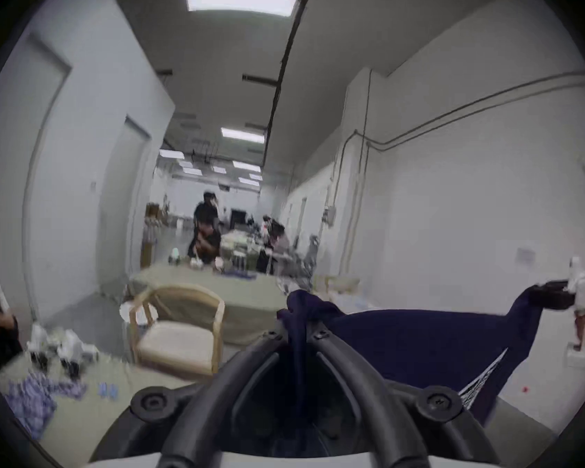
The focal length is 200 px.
deeper object, point <313, 99> vs point <157, 355>: Point <313, 99>.
deeper object, point <329, 79> vs point <418, 209>: Point <329, 79>.
deeper object, point <419, 279> vs point <387, 156>: Point <387, 156>.
camera range to point <341, 272>: 3.65 m.
estimated 3D distance, point <157, 355> to point <313, 99>: 6.26 m.
range point <419, 279> to point <387, 156>: 2.40 m.
